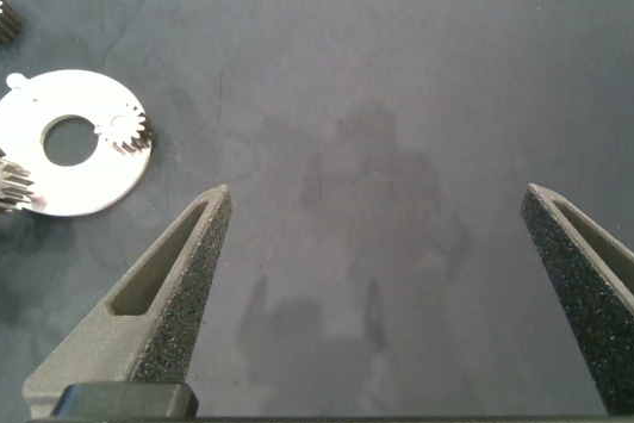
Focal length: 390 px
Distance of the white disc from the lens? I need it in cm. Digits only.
34
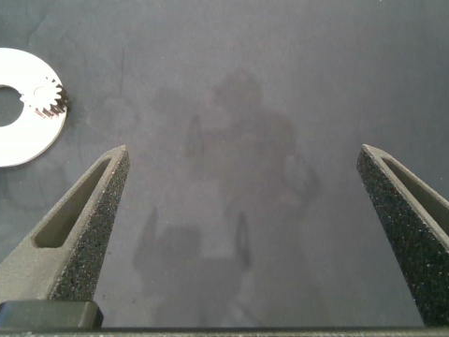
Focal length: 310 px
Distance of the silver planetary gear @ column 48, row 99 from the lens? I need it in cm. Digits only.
32
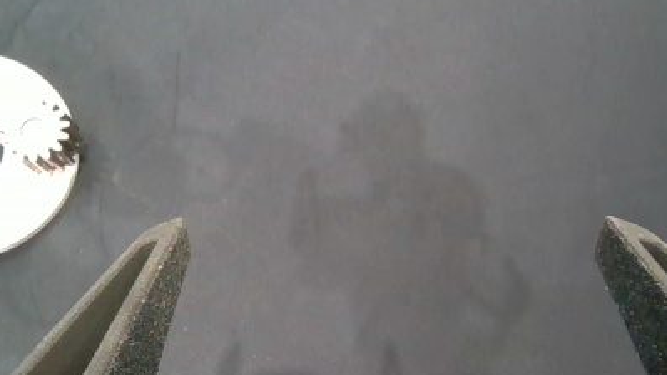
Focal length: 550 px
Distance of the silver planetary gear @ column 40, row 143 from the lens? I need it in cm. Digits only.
33
